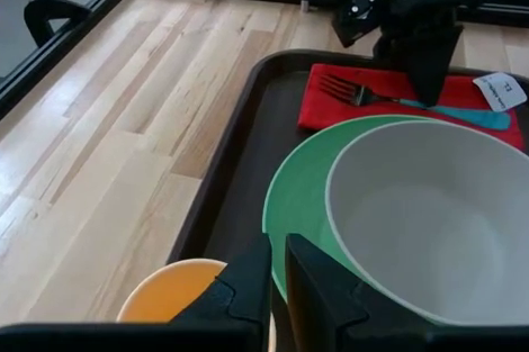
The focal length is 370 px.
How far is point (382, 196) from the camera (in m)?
0.328
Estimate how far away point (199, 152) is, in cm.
39.6
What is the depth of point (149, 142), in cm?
40.9
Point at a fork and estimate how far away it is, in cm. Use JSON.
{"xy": [472, 116], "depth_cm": 39.4}
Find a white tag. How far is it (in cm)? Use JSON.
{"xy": [500, 91], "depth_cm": 39.8}
